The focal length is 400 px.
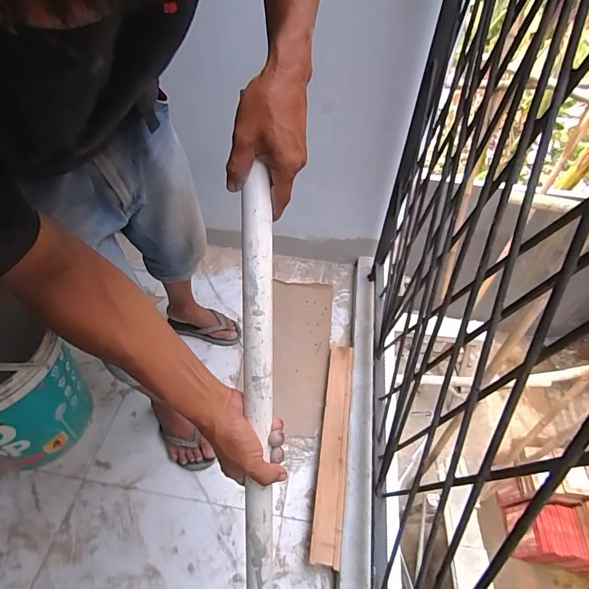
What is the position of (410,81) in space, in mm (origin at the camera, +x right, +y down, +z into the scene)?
(293, -535, 1005)

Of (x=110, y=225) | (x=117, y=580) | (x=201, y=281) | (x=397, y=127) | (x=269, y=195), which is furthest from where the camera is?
(x=201, y=281)

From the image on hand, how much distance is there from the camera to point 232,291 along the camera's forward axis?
4.534ft

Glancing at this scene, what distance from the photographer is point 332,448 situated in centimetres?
101.4

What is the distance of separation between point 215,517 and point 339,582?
30.3 centimetres

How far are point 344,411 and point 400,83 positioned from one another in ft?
2.863

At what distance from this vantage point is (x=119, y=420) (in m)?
1.069

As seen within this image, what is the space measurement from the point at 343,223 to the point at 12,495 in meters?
1.169

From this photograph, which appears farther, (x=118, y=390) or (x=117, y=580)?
(x=118, y=390)

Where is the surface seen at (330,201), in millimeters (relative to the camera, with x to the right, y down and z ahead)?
(120, -307, 1326)

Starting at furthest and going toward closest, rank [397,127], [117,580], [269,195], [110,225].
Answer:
[397,127]
[117,580]
[110,225]
[269,195]

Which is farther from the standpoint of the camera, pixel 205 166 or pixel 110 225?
pixel 205 166

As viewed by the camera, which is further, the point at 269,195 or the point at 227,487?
the point at 227,487

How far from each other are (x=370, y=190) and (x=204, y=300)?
657mm

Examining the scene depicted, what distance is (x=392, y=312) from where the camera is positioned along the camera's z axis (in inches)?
40.12

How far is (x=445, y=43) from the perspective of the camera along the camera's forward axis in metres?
0.841

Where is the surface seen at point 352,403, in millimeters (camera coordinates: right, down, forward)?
(157, 297, 1089)

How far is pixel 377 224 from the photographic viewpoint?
4.243 ft

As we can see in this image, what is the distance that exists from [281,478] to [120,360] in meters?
0.214

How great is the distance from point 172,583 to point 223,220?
906 millimetres

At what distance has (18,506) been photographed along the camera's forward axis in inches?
36.18

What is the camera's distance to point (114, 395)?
3.641ft

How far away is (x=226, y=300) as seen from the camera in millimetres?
1365
